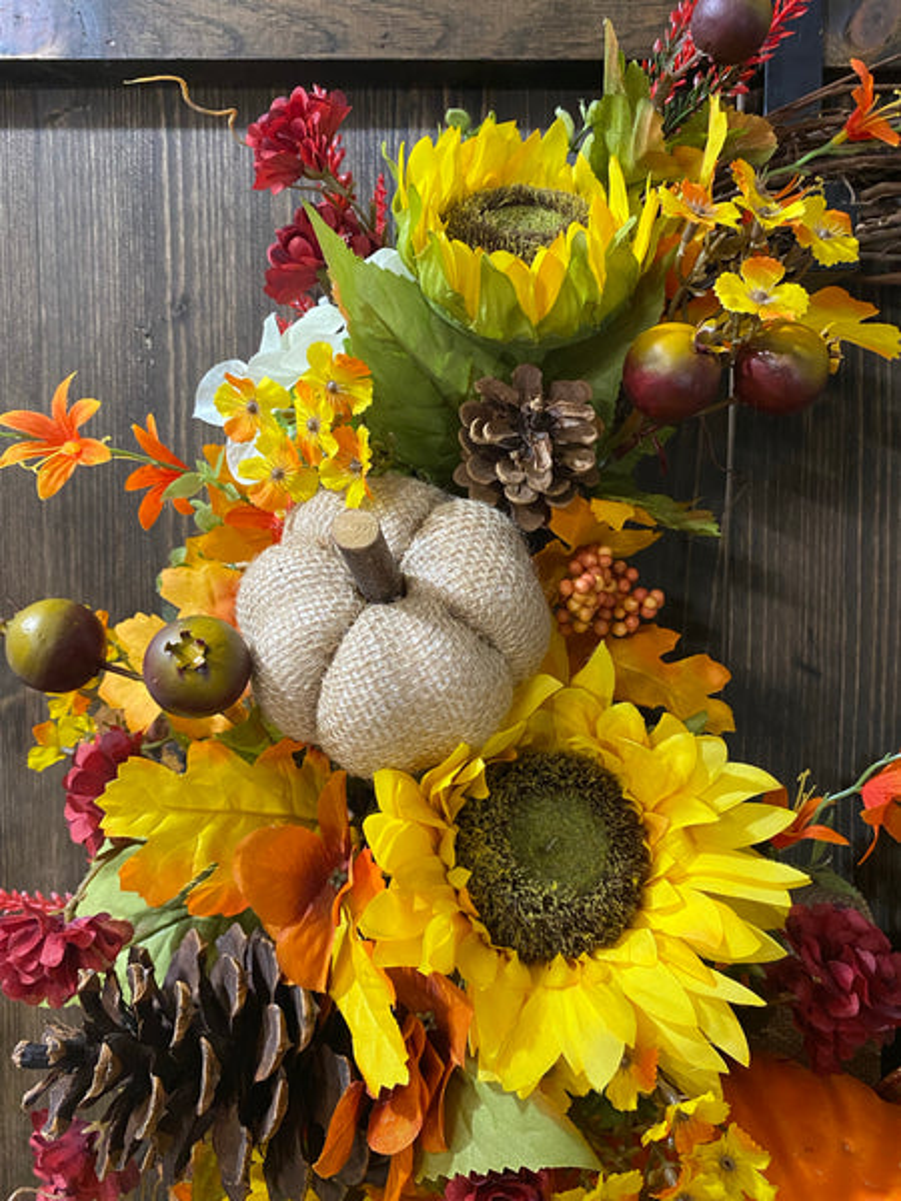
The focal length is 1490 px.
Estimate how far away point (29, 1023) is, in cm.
62.7
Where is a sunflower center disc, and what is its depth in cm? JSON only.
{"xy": [553, 855], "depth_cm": 49.2}
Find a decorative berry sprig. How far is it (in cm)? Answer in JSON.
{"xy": [603, 595], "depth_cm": 51.9}
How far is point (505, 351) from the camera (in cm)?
50.6
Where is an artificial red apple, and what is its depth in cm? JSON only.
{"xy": [671, 373], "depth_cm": 47.7}
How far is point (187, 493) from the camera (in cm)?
53.6
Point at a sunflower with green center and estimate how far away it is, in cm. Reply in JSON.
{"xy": [585, 885], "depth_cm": 49.2}
